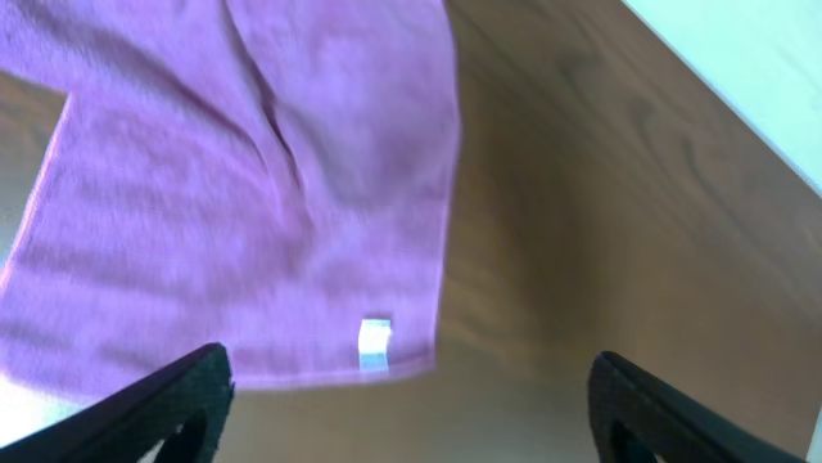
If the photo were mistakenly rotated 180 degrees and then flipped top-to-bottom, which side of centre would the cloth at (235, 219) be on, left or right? right
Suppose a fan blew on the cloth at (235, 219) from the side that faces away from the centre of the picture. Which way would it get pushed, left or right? right
